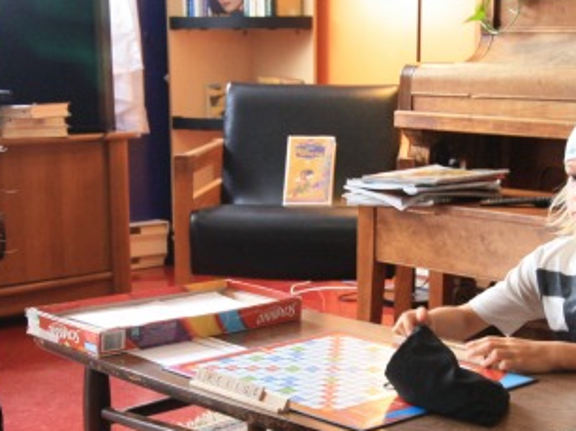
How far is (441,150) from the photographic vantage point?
3549mm

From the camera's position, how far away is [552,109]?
10.3ft

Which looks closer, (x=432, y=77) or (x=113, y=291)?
(x=432, y=77)

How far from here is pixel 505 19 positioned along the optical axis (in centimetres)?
360

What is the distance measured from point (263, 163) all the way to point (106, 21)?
0.74 m

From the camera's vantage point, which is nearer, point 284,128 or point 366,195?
point 366,195

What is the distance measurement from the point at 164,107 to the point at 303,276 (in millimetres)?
1740

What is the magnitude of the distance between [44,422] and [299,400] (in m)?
1.55

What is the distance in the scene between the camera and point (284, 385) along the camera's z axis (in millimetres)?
1594

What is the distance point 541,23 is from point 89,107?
162cm

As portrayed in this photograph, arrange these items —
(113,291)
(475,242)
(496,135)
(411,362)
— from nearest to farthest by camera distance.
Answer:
(411,362), (475,242), (496,135), (113,291)

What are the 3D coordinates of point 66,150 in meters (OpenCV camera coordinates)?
(-0.77, -0.22, 4.08)

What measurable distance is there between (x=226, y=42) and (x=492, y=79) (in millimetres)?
2231

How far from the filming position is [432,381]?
1.48 meters

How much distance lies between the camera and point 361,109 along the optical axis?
4.13 metres

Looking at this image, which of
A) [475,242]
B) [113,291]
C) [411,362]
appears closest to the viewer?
[411,362]

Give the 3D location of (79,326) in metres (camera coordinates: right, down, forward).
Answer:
(-0.33, 0.18, 1.83)

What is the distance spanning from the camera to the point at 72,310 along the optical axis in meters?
1.99

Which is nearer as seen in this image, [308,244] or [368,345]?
[368,345]

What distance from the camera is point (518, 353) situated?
167 centimetres

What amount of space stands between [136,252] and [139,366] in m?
3.45

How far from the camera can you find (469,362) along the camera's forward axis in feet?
5.58

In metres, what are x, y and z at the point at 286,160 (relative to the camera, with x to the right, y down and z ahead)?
(-0.01, -0.19, 4.14)
